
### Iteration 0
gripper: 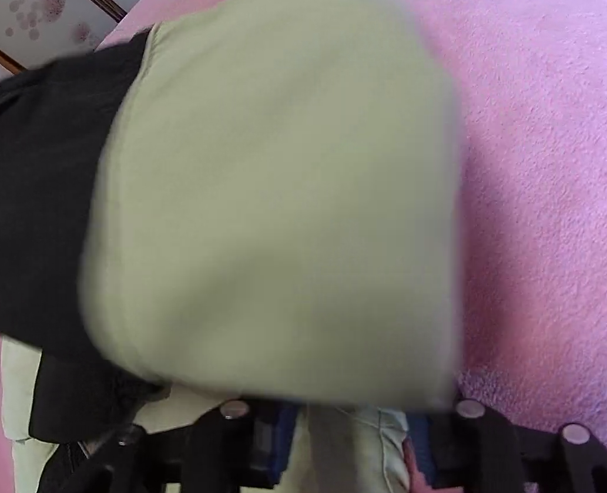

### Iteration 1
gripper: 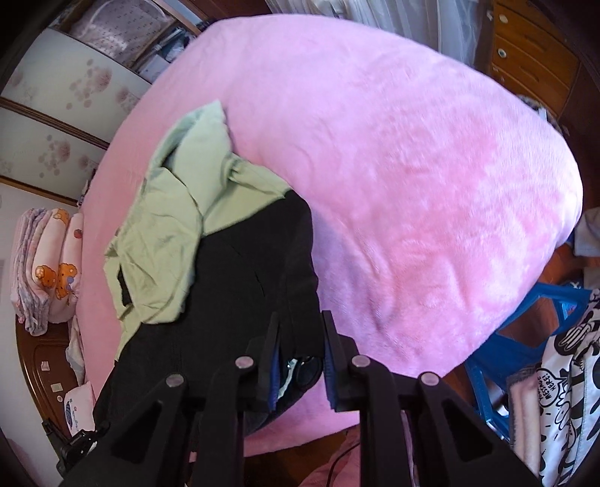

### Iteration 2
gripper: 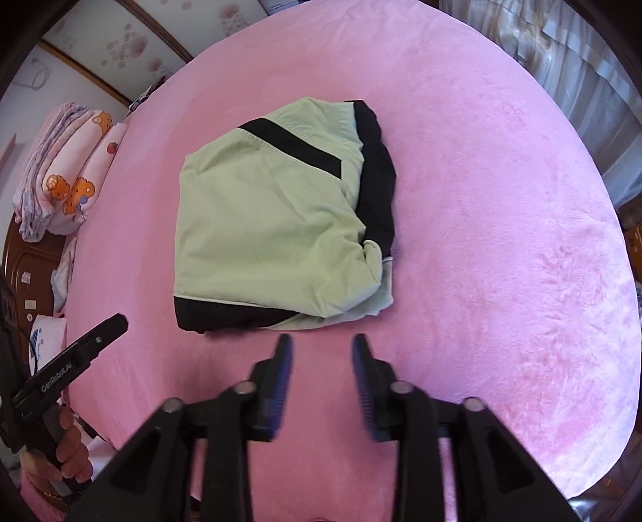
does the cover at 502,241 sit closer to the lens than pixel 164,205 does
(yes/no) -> yes
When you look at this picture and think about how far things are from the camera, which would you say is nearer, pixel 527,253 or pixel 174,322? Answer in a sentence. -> From the camera's viewpoint, the closer of pixel 527,253 and pixel 174,322 is pixel 527,253.
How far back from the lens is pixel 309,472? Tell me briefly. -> Measured from the camera, pixel 309,472 is 7.5 inches away.
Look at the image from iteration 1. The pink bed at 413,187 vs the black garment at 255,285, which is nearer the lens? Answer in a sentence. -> Comparing the pink bed at 413,187 and the black garment at 255,285, the smaller distance from the camera belongs to the pink bed.
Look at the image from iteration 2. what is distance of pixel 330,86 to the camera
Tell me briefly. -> The range from the camera to pixel 330,86 is 13.5 inches.
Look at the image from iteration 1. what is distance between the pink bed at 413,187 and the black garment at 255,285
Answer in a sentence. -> The black garment at 255,285 lies at a distance from the pink bed at 413,187 of about 8.4 inches.
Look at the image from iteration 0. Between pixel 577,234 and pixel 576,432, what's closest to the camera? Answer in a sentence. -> Of pixel 577,234 and pixel 576,432, the one in front from the camera's view is pixel 576,432.
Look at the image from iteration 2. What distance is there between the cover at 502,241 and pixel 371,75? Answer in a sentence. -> A straight line from the cover at 502,241 to pixel 371,75 would be 12.9 inches long.
